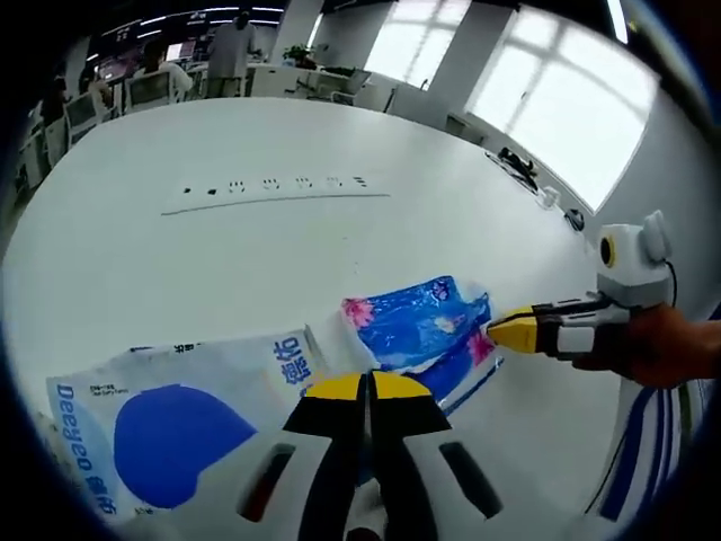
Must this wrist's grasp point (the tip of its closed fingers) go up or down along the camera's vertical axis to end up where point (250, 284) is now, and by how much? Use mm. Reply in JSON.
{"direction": "up", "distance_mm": 38}

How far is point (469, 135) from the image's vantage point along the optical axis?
1.796 meters

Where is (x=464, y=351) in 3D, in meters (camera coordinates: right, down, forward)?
(0.079, 0.067, 0.173)

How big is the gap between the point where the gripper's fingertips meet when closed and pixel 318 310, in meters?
0.064

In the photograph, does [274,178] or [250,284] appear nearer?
[250,284]

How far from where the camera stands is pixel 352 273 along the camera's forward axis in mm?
210

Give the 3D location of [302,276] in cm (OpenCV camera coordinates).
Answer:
(-5.3, 0.7, 19.0)

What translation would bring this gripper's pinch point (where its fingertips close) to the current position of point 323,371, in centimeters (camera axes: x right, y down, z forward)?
(-2.5, 1.4, 1.4)

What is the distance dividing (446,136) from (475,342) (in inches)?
41.41

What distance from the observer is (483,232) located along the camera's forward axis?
0.363 meters

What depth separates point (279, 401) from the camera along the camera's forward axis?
0.373ft

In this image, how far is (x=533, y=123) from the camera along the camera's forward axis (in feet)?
5.001

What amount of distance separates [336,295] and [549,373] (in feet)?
0.878

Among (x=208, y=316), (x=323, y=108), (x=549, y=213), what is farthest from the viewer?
(x=549, y=213)

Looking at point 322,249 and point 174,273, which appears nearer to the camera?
point 174,273

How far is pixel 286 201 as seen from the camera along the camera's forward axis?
24.7 centimetres

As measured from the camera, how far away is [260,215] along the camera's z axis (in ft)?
0.720

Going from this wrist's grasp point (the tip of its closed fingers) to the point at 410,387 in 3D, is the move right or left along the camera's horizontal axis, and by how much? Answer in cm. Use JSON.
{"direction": "right", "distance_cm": 2.1}

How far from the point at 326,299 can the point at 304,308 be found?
1.9 centimetres

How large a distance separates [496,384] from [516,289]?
164 mm

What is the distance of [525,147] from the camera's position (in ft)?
5.535

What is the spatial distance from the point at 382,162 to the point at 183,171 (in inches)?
13.13

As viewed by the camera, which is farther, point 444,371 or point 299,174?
point 299,174

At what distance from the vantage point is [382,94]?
2.642 metres

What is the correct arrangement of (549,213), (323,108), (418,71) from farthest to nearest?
(418,71), (549,213), (323,108)

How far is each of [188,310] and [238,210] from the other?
0.120 meters

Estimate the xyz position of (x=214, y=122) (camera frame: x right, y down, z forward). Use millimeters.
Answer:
(-316, -301, 349)
